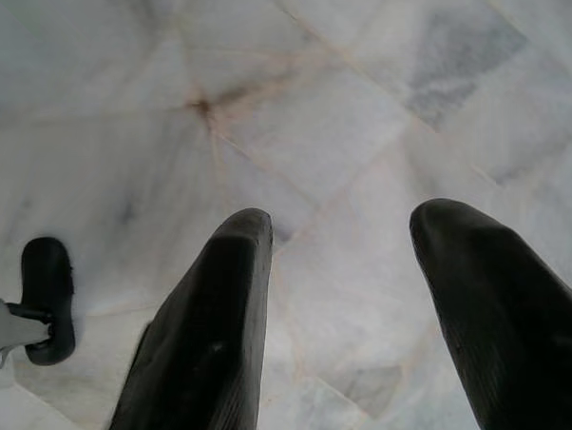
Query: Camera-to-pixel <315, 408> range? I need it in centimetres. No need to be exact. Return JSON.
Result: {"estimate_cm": 64}
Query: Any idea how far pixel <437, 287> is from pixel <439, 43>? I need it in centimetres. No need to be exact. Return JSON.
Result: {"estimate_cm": 70}
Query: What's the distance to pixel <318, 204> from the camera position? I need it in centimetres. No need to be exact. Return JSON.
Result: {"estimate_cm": 64}
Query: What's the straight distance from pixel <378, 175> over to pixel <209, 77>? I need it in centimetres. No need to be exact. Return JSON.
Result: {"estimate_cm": 33}
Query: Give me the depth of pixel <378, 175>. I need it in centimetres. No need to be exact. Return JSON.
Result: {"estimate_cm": 65}
